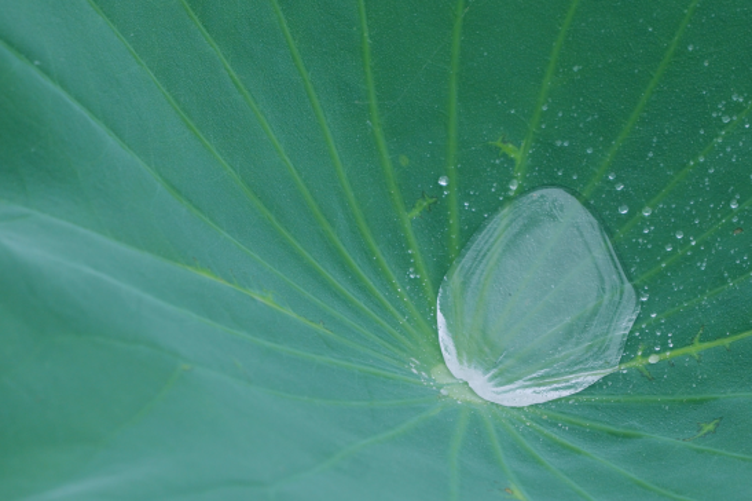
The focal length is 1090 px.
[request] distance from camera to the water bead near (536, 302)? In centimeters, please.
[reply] Roughly 28.9 centimeters from the viewpoint.
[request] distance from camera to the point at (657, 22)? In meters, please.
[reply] Somewhere near 0.281 meters.
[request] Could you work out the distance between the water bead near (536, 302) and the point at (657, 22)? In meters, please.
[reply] Around 0.079 meters.
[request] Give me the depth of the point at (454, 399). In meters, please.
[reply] 0.270 meters, roughly.
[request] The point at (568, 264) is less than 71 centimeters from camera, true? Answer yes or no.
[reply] Yes.
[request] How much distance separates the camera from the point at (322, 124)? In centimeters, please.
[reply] Close to 28.0 centimeters.
